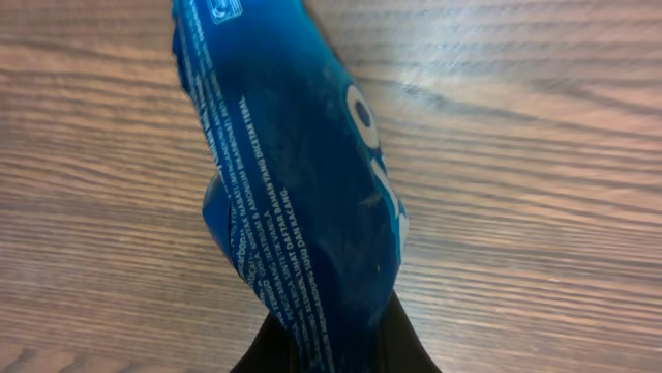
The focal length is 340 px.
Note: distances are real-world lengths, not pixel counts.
The estimated distance from point (228, 263) to point (41, 241) is 3.9 in.
In this photo, of point (24, 27) and point (69, 246), the one closer to the camera is point (24, 27).
The camera sees point (98, 127) at a depth of 6.1 in.
The distance between the lens and point (191, 124) is 5.9 in.
Measured from the camera, the farther of point (548, 177) and point (228, 263) is point (228, 263).
